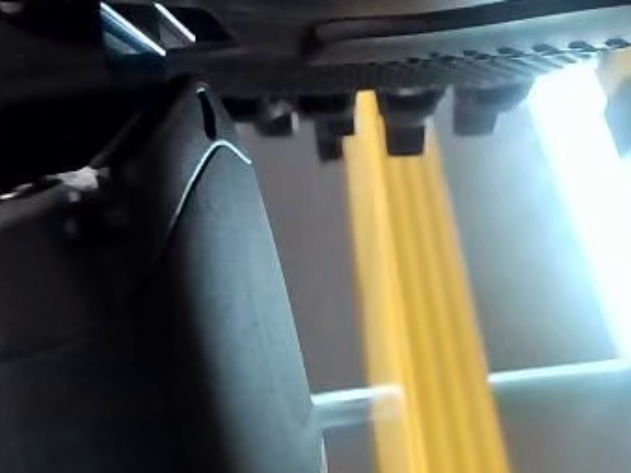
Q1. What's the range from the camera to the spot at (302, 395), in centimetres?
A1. 9.4 centimetres.

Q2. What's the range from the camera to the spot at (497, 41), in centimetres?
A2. 7.3 centimetres.

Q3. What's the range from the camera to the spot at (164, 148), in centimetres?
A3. 6.1 centimetres.

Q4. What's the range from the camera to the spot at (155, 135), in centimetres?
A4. 6.0 centimetres.

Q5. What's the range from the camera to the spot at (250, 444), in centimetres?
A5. 7.1 centimetres.

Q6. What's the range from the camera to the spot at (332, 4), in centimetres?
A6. 6.2 centimetres.

